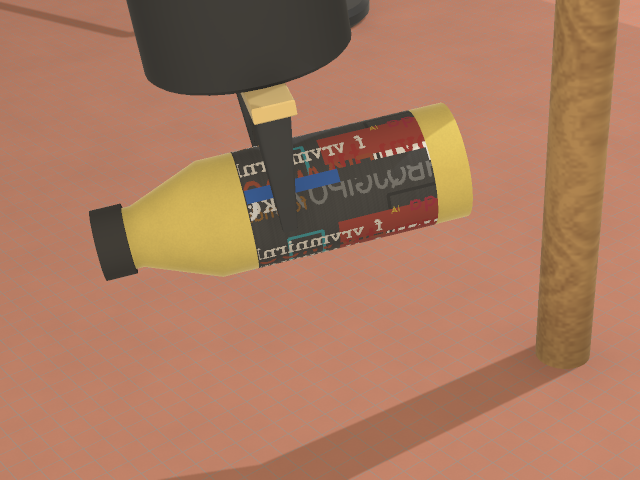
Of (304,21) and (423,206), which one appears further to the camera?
(423,206)

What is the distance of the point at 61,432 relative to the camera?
0.565 metres

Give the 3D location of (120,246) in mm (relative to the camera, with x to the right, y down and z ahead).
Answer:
(-80, 3, 466)

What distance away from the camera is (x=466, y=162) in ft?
1.544

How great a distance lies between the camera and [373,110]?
899mm

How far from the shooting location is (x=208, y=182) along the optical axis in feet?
1.521

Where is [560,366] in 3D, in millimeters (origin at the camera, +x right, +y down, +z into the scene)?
(123, 65, 593)

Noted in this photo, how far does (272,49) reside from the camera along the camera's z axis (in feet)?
1.358

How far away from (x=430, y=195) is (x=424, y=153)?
0.057 ft

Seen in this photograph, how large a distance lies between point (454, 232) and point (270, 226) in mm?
280

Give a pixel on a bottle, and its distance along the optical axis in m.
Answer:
[332,199], 0.465 m

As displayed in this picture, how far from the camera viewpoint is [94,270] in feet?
2.302

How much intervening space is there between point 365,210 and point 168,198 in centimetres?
8.0

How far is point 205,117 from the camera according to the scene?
90.2 centimetres

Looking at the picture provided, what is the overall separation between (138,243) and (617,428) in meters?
0.246

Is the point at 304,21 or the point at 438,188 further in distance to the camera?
the point at 438,188

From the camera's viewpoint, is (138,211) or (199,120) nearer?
(138,211)

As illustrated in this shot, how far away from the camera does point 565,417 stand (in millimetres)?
559
